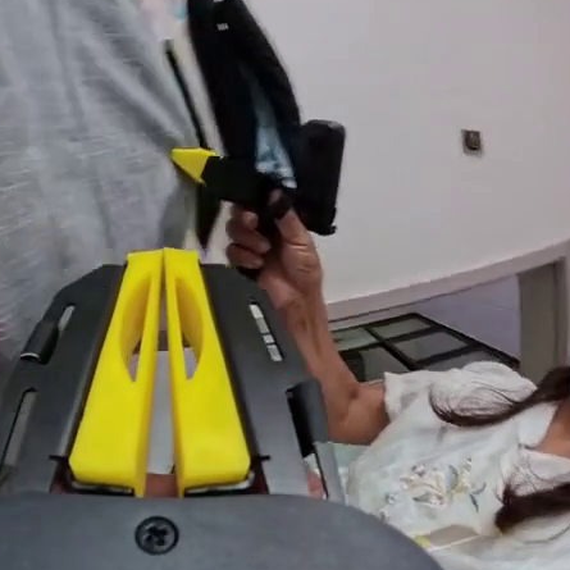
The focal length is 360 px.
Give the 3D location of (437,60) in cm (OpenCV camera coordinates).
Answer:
(55.8, -71.1, 104.7)

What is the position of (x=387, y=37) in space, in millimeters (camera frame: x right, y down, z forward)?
(391, -782, 1028)

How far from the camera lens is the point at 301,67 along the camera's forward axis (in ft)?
3.393

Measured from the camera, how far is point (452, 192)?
43.91 inches

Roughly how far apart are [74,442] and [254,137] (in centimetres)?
63.6

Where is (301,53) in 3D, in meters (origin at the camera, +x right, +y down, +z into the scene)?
(0.095, -0.727, 1.027)

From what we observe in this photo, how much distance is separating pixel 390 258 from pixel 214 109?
717 mm

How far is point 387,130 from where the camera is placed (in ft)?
3.523

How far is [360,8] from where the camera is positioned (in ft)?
3.307

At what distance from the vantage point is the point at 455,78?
1060mm

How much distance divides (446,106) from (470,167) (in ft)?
0.673

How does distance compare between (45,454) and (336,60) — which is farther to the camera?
(336,60)

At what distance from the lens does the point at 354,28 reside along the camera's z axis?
3.344 feet

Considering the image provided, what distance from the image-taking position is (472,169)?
1110 millimetres

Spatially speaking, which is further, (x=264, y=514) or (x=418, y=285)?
(x=418, y=285)

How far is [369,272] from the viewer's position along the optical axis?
3.679 feet

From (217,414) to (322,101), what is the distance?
115.1 centimetres

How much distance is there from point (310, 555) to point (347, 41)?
1291mm

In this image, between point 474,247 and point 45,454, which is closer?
point 45,454

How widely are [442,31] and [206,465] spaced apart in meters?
1.434

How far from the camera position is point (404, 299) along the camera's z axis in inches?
44.04
